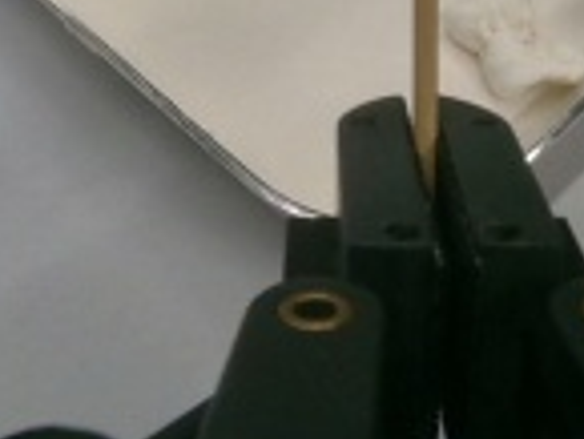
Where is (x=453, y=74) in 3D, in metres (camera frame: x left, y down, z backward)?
(-0.034, -0.030, -0.178)

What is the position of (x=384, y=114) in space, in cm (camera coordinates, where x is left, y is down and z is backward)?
(-1.1, -1.3, -10.6)

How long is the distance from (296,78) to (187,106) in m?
0.023

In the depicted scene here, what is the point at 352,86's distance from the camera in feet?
0.579

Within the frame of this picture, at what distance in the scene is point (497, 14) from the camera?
17.5 cm

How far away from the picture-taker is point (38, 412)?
0.466 ft

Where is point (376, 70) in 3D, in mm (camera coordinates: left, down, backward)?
(-18, -31, -179)

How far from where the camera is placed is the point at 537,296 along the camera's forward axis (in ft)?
0.247

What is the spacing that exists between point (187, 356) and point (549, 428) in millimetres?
84

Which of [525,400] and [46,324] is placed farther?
[46,324]

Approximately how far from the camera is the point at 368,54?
181 millimetres

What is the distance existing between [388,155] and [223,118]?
82 millimetres

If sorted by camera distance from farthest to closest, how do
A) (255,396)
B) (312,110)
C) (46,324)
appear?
(312,110) > (46,324) > (255,396)

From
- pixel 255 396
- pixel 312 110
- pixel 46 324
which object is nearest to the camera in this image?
pixel 255 396

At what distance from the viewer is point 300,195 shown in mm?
163

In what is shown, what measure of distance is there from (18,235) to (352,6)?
0.279ft

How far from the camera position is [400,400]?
7.9 centimetres

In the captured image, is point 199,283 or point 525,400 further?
point 199,283

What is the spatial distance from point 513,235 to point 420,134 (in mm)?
24

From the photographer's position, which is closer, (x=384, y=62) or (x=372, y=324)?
(x=372, y=324)

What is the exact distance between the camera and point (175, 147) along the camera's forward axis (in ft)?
0.554

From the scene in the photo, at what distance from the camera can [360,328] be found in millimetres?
70

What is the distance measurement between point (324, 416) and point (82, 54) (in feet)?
0.448
